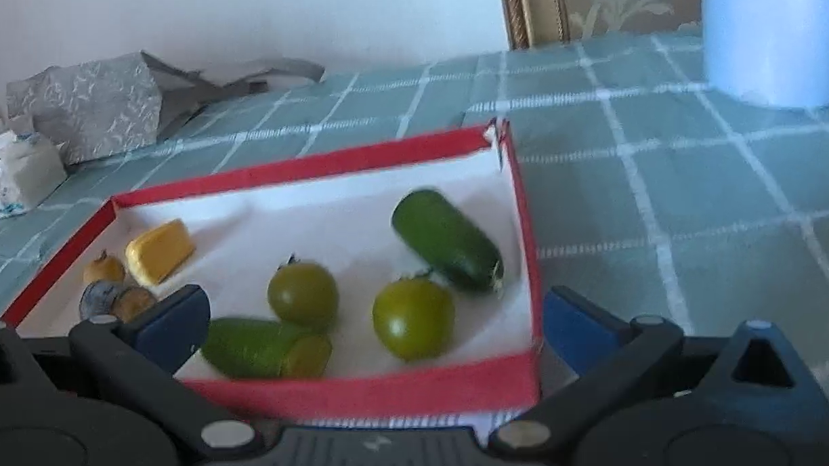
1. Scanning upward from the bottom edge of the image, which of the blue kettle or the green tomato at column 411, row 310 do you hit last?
the blue kettle
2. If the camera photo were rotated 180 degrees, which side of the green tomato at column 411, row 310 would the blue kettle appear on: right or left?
left
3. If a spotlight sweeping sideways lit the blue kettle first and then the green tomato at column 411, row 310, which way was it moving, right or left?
left
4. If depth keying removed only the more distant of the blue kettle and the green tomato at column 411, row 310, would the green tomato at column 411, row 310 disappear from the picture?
no
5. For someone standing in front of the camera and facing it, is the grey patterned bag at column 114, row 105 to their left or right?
right
